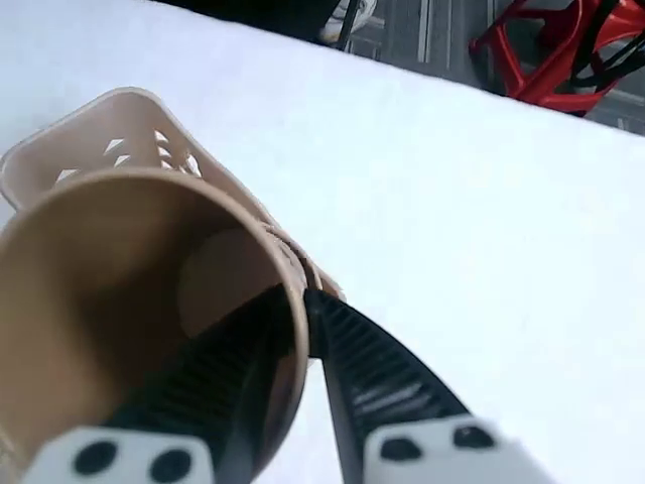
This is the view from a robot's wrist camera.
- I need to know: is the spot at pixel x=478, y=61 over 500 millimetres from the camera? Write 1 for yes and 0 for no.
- 1
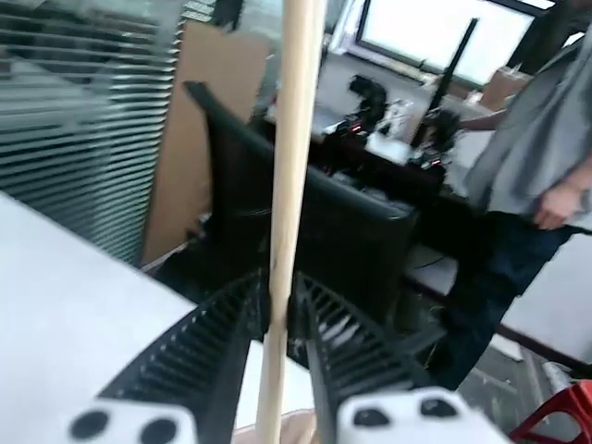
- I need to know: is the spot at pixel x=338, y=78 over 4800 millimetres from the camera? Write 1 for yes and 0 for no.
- 0
